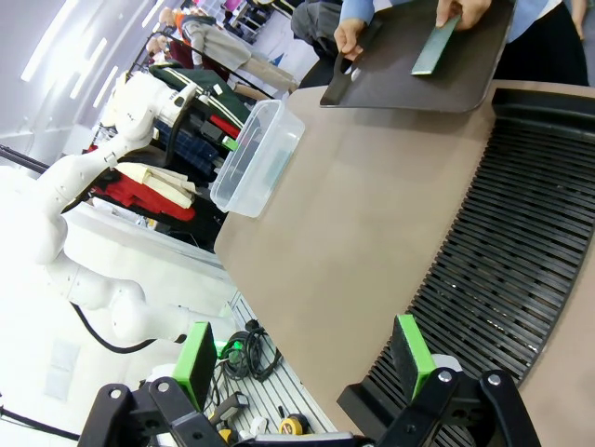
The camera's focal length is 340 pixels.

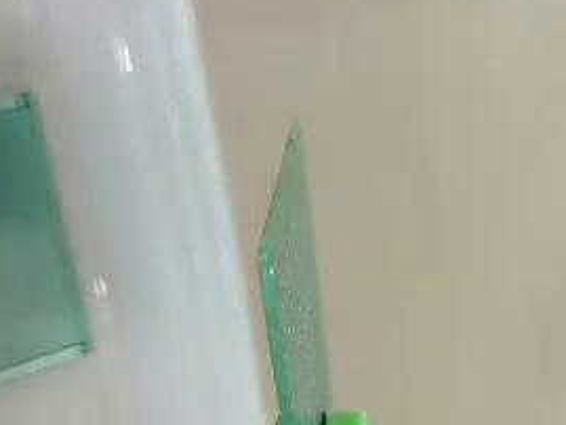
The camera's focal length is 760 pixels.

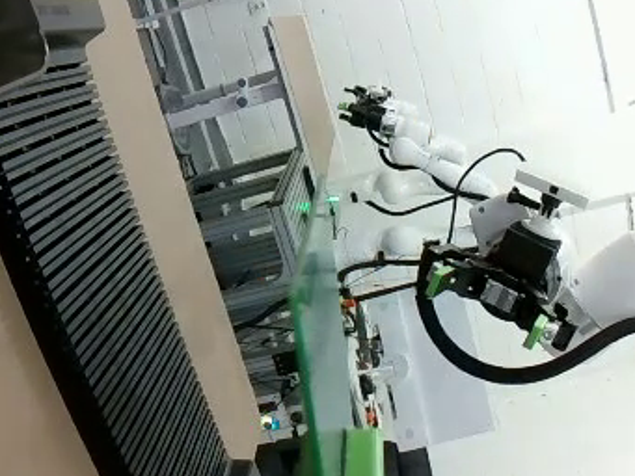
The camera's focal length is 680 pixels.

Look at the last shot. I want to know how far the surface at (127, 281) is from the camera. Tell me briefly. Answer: Estimated at 51.3 cm.
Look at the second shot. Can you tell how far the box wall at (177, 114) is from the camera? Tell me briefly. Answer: 23.2 cm from the camera.
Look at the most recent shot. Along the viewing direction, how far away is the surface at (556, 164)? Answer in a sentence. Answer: The camera is 412.8 cm from the surface at (556, 164).
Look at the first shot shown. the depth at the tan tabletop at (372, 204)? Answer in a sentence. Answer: The camera is 57.5 cm from the tan tabletop at (372, 204).
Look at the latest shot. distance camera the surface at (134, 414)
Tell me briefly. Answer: Depth: 46.8 cm.
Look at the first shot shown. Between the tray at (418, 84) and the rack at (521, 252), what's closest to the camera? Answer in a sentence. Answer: It looks like the rack is nearer.
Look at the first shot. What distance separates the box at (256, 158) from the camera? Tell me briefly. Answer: Approximately 81.6 cm.
